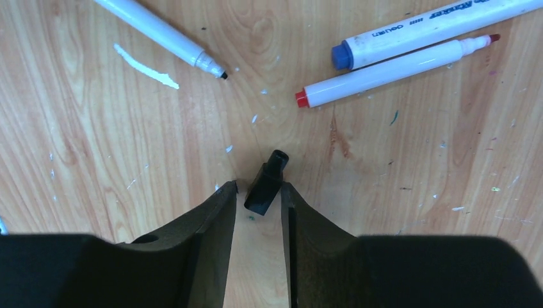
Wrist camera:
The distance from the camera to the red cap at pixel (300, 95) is 125mm.
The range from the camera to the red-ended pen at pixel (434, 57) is 115mm.
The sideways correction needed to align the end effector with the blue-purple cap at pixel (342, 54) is 37mm to the right.
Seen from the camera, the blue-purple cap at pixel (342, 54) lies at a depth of 115mm.
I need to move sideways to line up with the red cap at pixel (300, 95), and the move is 20mm to the right.
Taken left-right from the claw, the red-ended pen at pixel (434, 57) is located 76mm to the right.
